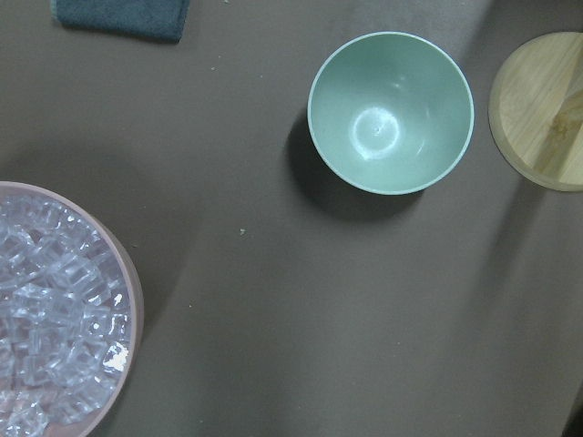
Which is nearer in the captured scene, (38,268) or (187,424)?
(38,268)

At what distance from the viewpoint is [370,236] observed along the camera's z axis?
15.25 inches

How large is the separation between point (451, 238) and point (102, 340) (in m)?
0.31

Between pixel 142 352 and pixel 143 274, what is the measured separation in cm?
7.0

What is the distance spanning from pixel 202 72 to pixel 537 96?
31.2 centimetres

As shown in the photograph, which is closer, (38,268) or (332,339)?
(38,268)

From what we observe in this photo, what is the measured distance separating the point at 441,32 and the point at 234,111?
21.1cm

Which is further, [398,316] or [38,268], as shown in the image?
[398,316]

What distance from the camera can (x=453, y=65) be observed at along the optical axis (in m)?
0.34

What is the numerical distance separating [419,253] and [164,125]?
265 mm

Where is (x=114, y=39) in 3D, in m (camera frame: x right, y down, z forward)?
(-0.169, -0.169, 0.400)

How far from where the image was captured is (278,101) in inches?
15.60

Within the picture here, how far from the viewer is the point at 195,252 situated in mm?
386

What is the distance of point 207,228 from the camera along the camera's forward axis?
38.7 centimetres

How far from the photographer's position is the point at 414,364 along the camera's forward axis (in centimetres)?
37.9

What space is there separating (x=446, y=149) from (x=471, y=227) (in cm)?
8.3

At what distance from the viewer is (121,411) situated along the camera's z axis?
37.5 centimetres

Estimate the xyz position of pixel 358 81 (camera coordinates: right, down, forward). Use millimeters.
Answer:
(58, -120, 372)

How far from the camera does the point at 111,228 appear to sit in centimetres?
38.8

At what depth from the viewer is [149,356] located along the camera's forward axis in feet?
1.24

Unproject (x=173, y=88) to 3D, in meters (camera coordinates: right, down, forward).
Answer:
(-0.112, -0.121, 0.397)
